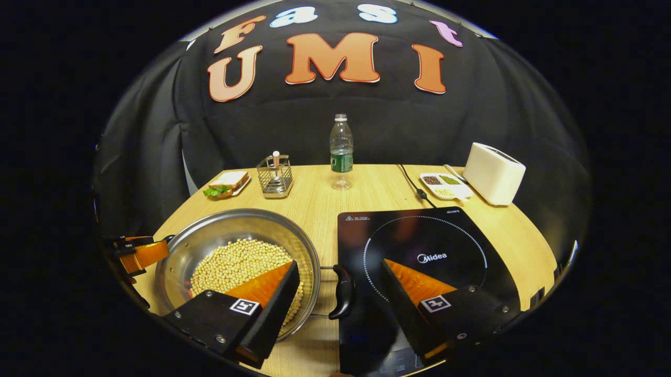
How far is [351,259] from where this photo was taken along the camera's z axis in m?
0.223

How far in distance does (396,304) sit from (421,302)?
0.030 m

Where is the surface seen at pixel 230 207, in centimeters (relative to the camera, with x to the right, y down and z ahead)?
(-30.0, 4.8, 40.8)

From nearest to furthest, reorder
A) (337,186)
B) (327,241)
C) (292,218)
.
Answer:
(327,241), (292,218), (337,186)

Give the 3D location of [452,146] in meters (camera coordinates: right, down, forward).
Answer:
(0.558, -0.251, 0.641)

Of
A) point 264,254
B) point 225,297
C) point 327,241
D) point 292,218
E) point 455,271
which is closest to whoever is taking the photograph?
point 225,297

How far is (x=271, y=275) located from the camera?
116 mm

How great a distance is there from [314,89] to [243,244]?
620 mm

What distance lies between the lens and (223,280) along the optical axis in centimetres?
18.9

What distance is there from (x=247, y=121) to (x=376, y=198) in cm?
61.6

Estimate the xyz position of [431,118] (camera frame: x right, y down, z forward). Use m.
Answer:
(0.408, -0.365, 0.571)

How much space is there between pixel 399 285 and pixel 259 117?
73.5 centimetres

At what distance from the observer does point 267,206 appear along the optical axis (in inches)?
16.35

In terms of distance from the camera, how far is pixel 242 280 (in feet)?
0.647

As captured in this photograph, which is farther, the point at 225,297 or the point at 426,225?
the point at 426,225

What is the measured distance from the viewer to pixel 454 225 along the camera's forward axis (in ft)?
0.818

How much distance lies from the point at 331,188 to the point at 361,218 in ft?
0.669

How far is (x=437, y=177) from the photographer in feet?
1.626

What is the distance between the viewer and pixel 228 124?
55.9 cm

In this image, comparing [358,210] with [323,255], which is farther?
[358,210]

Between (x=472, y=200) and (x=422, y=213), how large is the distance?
0.851ft

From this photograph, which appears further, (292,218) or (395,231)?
(292,218)

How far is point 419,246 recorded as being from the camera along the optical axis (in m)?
0.225
